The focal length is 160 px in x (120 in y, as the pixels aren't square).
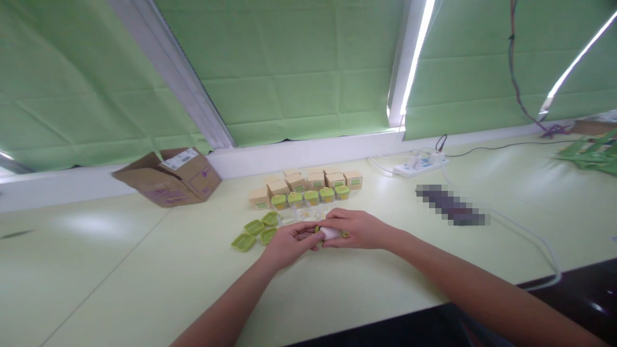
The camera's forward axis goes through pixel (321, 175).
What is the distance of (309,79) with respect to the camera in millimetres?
592

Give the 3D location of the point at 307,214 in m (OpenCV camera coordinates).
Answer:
(-0.038, 0.138, 0.419)

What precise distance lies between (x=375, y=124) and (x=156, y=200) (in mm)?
919

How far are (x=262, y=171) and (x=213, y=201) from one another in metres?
0.343

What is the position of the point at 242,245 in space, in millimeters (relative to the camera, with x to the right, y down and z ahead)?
(-181, 212, 359)

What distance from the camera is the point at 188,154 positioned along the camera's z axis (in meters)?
0.535

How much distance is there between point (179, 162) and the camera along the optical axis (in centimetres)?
49.8

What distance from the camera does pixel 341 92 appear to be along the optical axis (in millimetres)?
655

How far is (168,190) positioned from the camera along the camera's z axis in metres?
0.481

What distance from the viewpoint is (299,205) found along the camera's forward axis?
1.520ft

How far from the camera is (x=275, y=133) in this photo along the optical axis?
716 millimetres

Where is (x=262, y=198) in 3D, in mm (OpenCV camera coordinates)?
(-170, 88, 453)

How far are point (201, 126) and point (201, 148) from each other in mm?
157

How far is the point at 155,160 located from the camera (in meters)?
0.457

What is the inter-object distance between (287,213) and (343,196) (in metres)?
0.177

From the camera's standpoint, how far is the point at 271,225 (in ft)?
1.340

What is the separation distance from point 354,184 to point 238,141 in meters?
0.579

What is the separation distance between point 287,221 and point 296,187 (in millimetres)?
150
